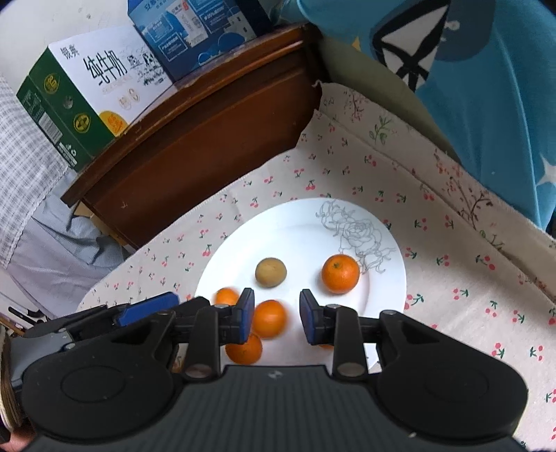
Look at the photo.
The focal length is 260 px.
Operator: Pick the nearer of the wooden headboard at (209, 139) and the brownish-yellow fruit at (270, 272).
a. the brownish-yellow fruit b. the wooden headboard
Robot: a
Operator: Pick the nearer of pixel (325, 338) and pixel (246, 80).
a. pixel (246, 80) b. pixel (325, 338)
Robot: b
Operator: Pick the nearer of pixel (260, 158) and pixel (252, 65).
a. pixel (260, 158) b. pixel (252, 65)
Robot: b
Operator: Pick the nearer of pixel (439, 306) and the green-and-white carton at (87, 97).
a. the green-and-white carton at (87, 97) b. pixel (439, 306)
Robot: b
